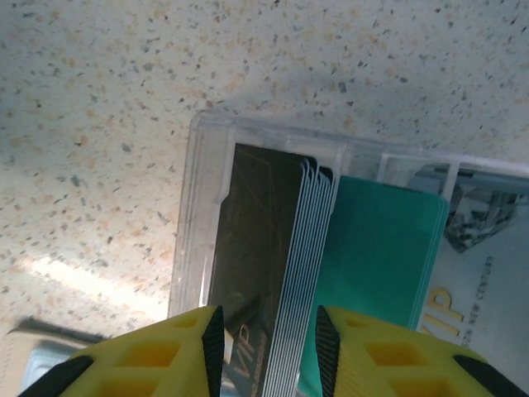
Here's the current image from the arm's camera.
**Looking through the camera, which side of the teal card near (376, 248) does the dark card near (256, 215) sit on, right or left?**
left

**Asked to hand over the left-hand one of the two as seen in the picture, which would you give, the teal card near (376, 248) or the dark card near (256, 215)?**
the dark card

